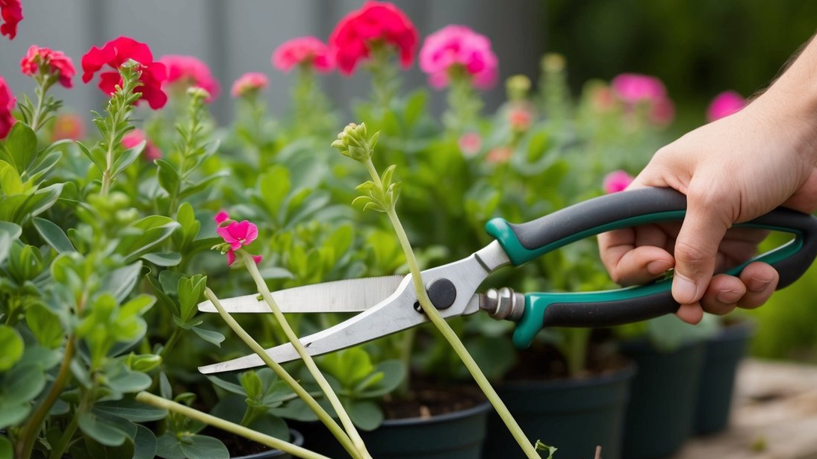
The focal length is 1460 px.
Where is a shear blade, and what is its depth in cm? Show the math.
Position in the image: (387, 313)
Endpoints: (202, 372), (507, 263)
Size in pixels = √((507 − 202)² + (372 − 263)²) = 324 px
Physical size ≈ 12.7 cm
Distance = focal length × physical size ÷ size in pixels = 1460 × 12.7 ÷ 324 = 57.2 cm
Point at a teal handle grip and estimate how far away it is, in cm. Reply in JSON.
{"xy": [641, 294], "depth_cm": 61.6}
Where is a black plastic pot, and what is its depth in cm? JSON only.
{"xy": [395, 451], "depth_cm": 65.8}
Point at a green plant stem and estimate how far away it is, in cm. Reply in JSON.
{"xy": [467, 358], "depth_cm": 53.6}
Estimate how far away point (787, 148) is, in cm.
60.0
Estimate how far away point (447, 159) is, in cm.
82.1
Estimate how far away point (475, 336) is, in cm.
81.5
